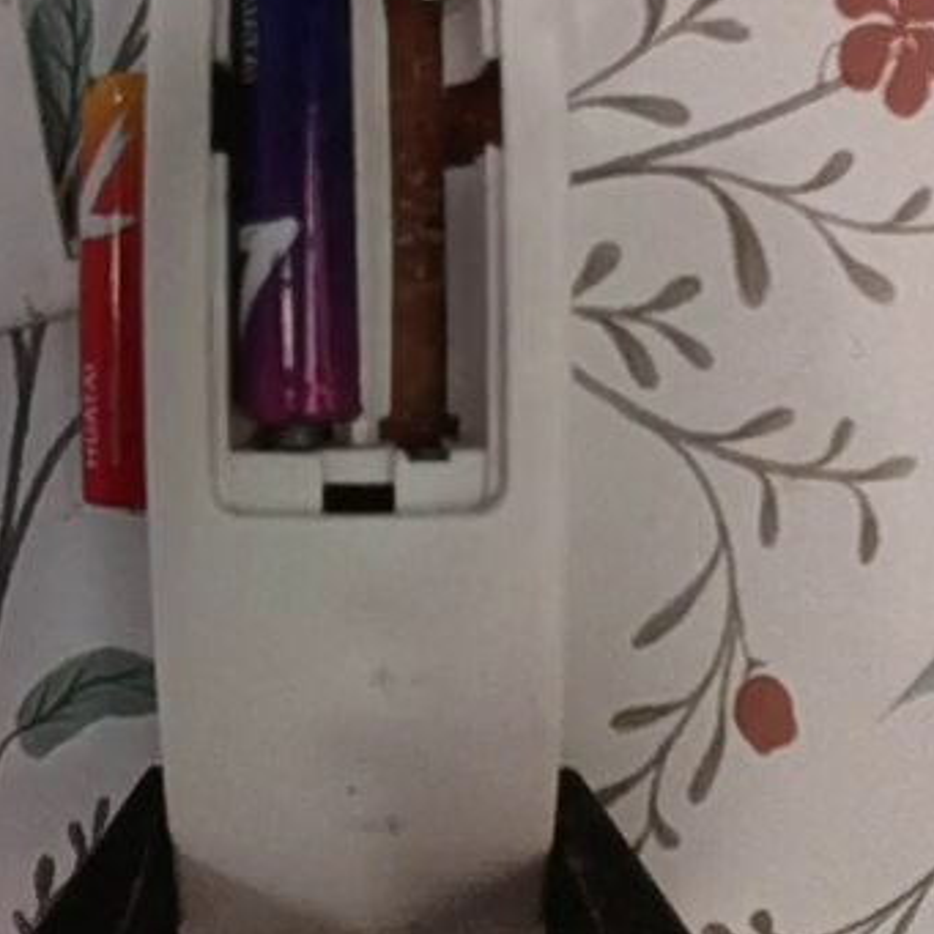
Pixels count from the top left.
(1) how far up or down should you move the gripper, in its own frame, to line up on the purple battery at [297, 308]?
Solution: Move 5.7 cm up.
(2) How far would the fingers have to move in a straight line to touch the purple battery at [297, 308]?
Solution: The gap is 5.7 cm.
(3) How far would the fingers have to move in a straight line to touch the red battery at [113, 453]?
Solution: The gap is 4.8 cm.
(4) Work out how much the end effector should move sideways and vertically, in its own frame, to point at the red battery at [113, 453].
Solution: It's 2.4 cm left and 3.9 cm up.
